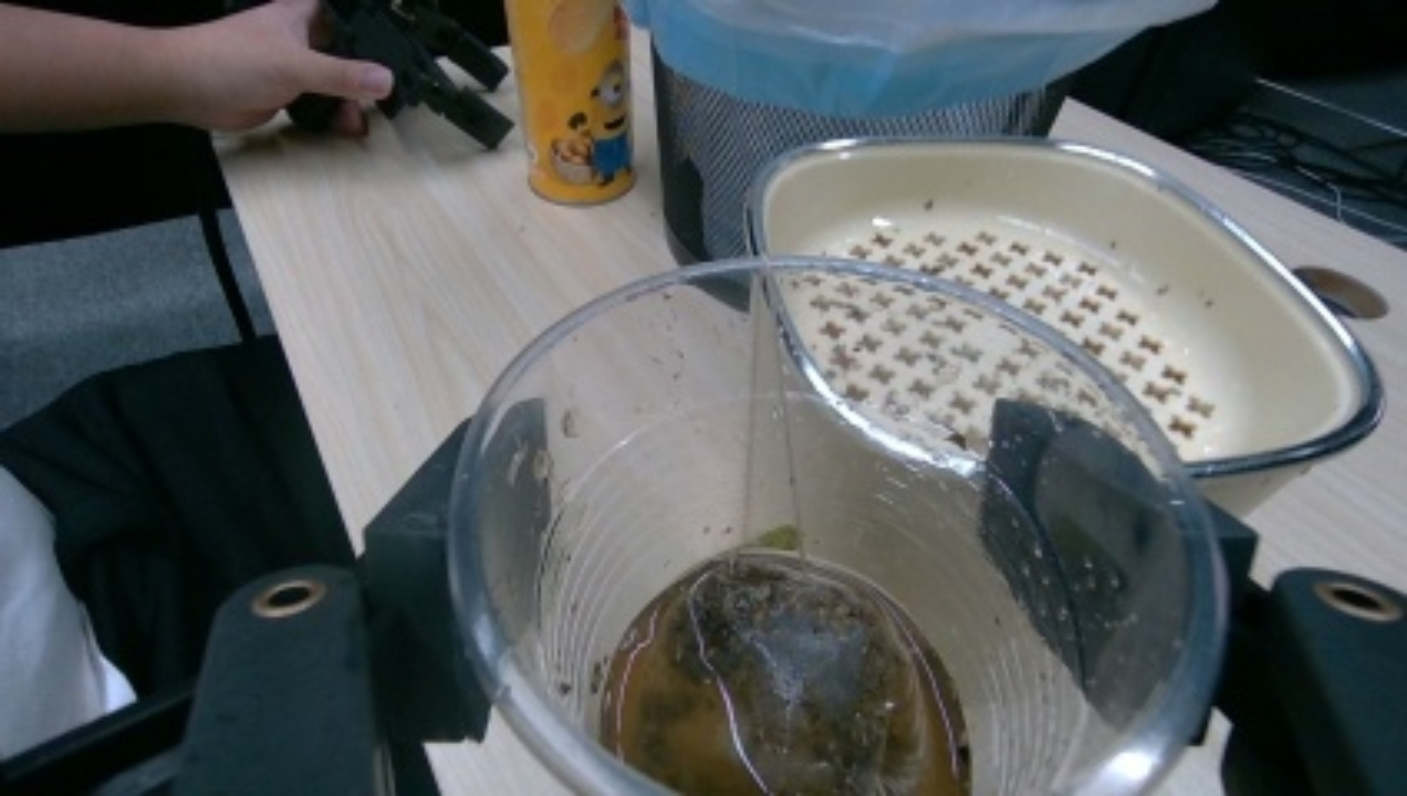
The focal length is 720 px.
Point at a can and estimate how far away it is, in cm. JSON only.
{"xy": [572, 157], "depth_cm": 41.0}
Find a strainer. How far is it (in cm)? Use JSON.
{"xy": [1046, 223], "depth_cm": 24.4}
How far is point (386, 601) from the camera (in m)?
0.070
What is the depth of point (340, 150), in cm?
46.5
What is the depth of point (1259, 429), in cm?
17.8
